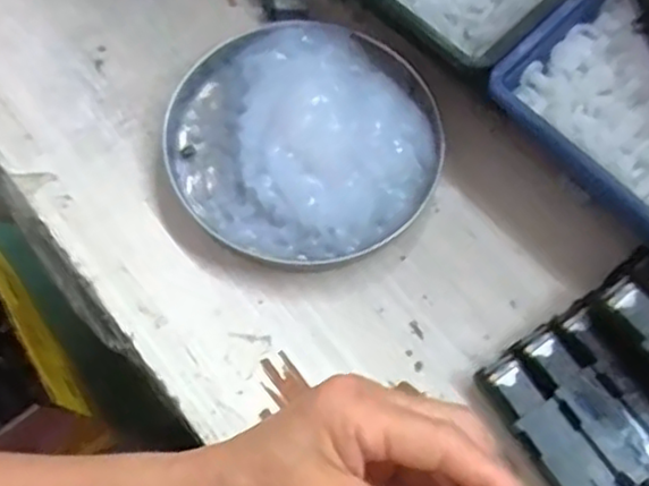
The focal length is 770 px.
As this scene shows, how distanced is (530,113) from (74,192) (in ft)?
0.798

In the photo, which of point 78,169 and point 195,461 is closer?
point 195,461

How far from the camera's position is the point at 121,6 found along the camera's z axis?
0.463m

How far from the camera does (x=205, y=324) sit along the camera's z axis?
386mm

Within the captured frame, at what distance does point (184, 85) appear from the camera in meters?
0.434

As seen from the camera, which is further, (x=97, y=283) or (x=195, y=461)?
(x=97, y=283)

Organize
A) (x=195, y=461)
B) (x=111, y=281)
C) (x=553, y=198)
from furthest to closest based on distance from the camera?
1. (x=553, y=198)
2. (x=111, y=281)
3. (x=195, y=461)

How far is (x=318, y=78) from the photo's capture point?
16.38 inches

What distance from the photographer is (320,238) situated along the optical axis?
0.398 m

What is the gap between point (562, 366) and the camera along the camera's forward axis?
369 mm

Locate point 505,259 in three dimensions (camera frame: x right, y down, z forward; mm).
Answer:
(95, 9, 407)

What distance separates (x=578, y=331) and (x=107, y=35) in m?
0.312

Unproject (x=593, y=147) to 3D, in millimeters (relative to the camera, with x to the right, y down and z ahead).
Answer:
(132, -46, 384)

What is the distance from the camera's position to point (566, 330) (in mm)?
377

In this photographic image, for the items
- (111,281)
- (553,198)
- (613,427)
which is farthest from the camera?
(553,198)

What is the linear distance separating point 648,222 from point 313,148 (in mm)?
166

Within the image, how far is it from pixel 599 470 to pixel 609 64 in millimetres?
202

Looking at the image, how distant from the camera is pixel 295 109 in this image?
0.408 metres

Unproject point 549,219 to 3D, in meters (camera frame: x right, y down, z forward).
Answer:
(0.126, -0.013, 0.437)

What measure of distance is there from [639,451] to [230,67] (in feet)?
0.961

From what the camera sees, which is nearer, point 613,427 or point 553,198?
point 613,427

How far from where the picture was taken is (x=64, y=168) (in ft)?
1.376

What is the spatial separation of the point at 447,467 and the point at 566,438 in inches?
4.72
